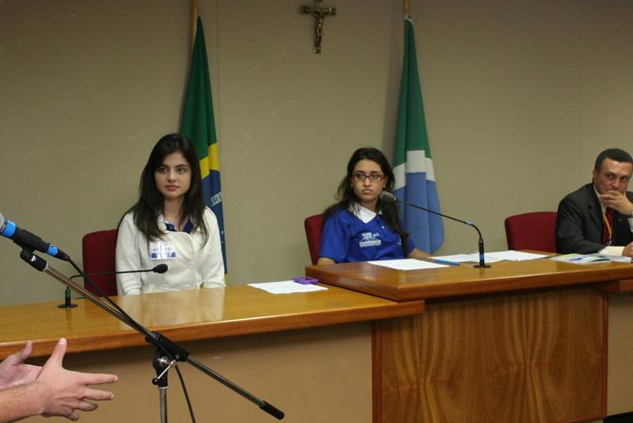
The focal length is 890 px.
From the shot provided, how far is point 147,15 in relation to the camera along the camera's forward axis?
17.2 feet

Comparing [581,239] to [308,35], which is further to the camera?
[308,35]

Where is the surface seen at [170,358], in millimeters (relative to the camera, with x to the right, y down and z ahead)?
(-297, 298, 1804)

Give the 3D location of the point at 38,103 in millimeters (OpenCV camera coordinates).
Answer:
(-1557, -604, 5000)

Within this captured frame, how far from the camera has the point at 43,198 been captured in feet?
16.5

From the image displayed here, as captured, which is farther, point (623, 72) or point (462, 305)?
point (623, 72)

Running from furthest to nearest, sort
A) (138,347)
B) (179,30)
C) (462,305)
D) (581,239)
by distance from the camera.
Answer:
1. (179,30)
2. (581,239)
3. (462,305)
4. (138,347)

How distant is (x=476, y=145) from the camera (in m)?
6.37

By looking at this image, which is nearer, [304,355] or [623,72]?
[304,355]

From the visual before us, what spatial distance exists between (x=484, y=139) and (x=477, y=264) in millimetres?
2916

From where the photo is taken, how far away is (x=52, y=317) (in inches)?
113

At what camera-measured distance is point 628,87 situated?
276 inches

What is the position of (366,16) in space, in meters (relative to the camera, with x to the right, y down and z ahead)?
(0.33, -1.28, 5.89)

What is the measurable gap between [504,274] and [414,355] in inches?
19.5

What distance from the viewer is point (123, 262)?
12.2 feet

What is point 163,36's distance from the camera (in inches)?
209

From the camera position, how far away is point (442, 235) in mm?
6015

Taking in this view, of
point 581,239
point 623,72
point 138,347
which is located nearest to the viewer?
point 138,347

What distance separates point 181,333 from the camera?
2656mm

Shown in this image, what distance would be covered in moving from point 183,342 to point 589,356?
168cm

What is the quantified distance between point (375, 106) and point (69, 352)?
3743mm

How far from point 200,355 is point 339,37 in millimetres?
3439

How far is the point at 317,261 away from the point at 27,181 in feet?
5.96
